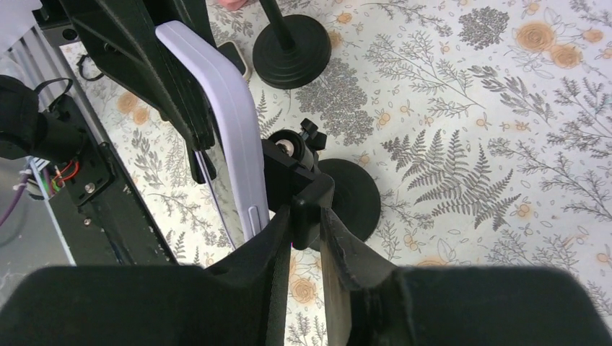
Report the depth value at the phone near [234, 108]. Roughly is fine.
Roughly 0.09 meters from the viewpoint.
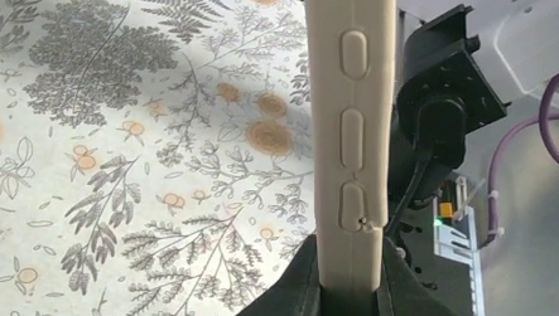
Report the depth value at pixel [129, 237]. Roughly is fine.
Roughly 0.36 meters from the viewpoint.
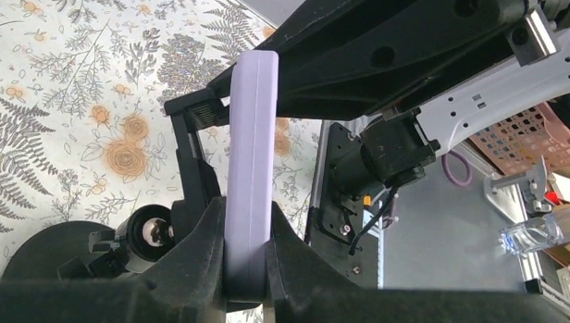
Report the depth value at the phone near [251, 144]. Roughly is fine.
Roughly 0.11 meters from the viewpoint.
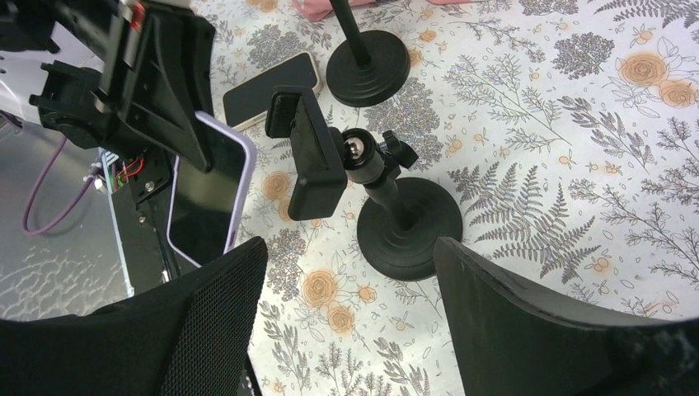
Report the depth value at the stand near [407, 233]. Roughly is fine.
Roughly 0.37 meters from the viewpoint.
